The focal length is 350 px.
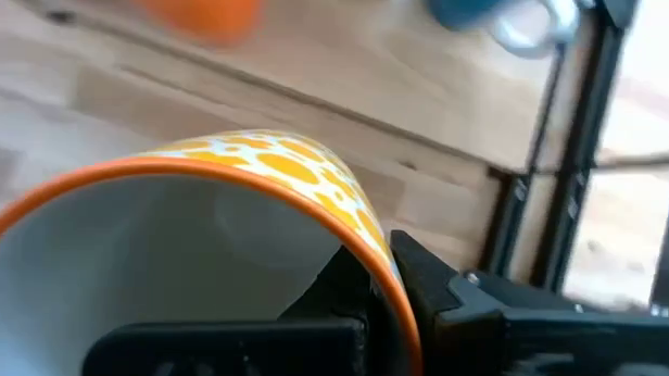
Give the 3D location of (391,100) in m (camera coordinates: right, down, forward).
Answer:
(0.045, -0.069, 0.277)

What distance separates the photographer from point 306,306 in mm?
63

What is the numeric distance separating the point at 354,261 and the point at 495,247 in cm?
27.3

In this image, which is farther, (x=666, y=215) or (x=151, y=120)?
(x=666, y=215)

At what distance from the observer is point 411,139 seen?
0.32 meters

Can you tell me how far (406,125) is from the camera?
27.8 cm

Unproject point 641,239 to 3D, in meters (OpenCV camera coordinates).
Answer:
(0.310, 0.052, 0.344)

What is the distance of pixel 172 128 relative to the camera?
302 millimetres

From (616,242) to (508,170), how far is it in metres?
0.16

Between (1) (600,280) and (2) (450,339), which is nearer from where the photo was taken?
(2) (450,339)

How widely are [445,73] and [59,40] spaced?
32.1 centimetres

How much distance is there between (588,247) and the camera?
13.16 inches

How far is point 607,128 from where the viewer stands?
1.133 feet

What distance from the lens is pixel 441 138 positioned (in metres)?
0.28

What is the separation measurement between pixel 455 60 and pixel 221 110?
20.2cm

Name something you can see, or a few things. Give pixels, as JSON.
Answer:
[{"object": "yellow-patterned mug", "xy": [207, 252]}]

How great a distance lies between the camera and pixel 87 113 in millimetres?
295

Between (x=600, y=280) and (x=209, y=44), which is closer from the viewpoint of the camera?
(x=209, y=44)
